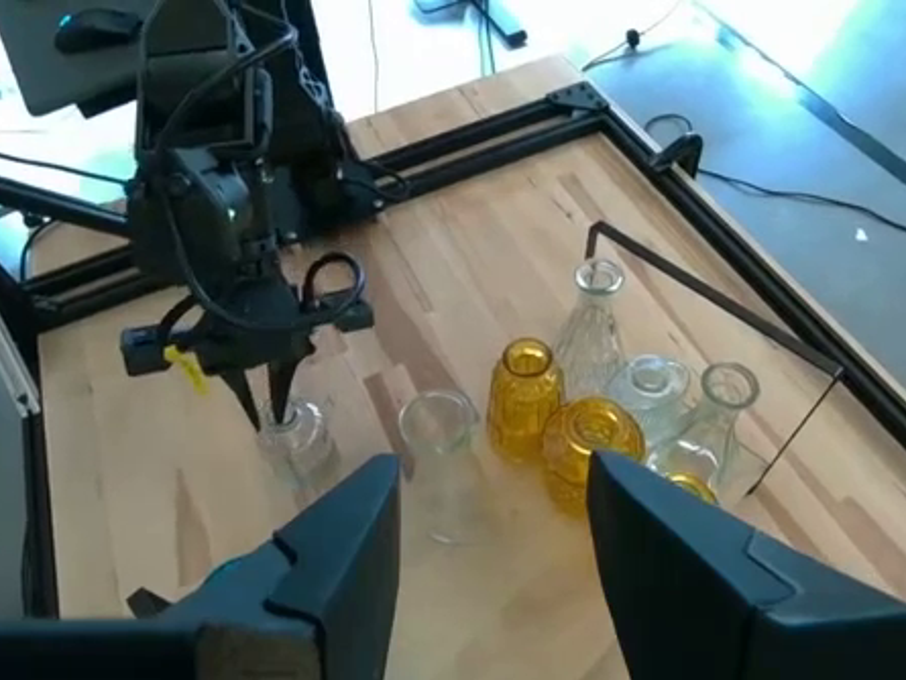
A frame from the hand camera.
(1) Are the jaws located right of the yellow vase near (591, 426) in this frame?
Solution: Nope
(2) What should the robot do to move the yellow vase near (591, 426) to where the amber vase near (528, 379) is? Give the distances along the camera's left/right, up/down and forward/back. In cm, please.
Solution: 4.2 cm to the left, 3.2 cm up, 1.6 cm forward
